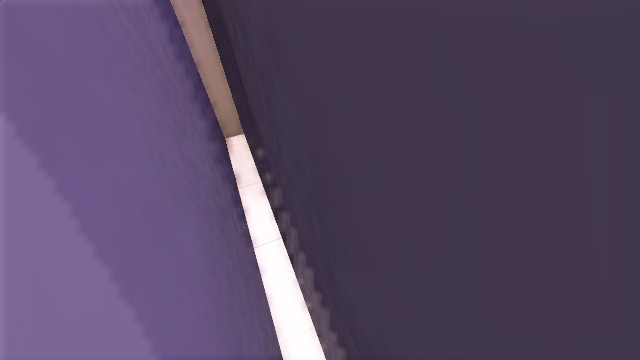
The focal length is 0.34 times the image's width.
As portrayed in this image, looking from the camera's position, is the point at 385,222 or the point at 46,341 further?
the point at 46,341

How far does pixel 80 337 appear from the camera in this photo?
12.5 centimetres

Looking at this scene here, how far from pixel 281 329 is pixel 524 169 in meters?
1.136

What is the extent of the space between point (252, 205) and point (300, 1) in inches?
54.61

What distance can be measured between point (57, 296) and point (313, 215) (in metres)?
0.160

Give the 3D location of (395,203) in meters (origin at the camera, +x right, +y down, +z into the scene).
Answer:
(0.024, 0.007, 0.074)

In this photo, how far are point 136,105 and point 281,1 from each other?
294mm

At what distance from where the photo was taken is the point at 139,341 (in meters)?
0.168

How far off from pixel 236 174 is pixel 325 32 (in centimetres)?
160.4

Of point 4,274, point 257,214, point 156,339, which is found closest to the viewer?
point 4,274

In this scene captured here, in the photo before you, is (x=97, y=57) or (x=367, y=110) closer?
(x=367, y=110)

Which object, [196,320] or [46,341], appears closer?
[46,341]

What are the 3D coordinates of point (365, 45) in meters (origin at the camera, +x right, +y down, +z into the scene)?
(0.012, -0.036, 0.063)

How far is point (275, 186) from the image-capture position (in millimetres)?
523

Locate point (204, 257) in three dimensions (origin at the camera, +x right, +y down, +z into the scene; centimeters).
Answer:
(-18.5, 12.4, 37.4)

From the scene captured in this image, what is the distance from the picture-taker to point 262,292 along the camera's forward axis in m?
0.955

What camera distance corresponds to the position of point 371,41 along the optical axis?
61 mm

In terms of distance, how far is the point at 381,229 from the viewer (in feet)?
0.295

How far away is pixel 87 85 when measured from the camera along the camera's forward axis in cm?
21.0

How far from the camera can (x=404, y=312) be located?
0.094 meters

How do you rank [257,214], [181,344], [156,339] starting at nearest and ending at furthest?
[156,339] → [181,344] → [257,214]

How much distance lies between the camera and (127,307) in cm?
16.7

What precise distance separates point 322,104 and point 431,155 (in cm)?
6.5
